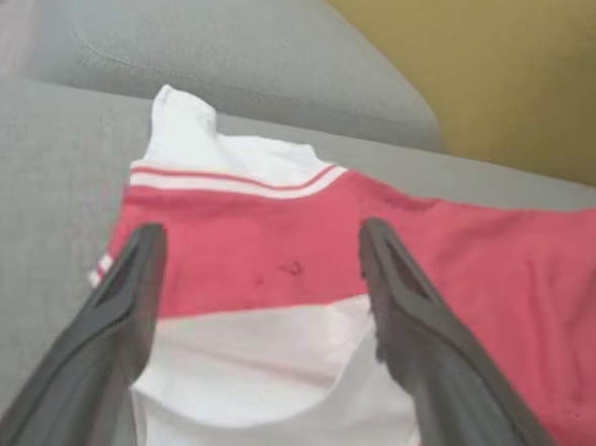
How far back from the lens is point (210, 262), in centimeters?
Close to 24.2 centimeters.
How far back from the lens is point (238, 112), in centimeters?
Close to 56.6 centimeters.
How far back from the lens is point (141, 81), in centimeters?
Close to 50.8 centimeters.
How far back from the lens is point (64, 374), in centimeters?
Close to 7.0 centimeters.
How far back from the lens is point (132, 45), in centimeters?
Close to 51.6 centimeters.
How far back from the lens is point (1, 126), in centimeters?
Close to 27.4 centimeters.
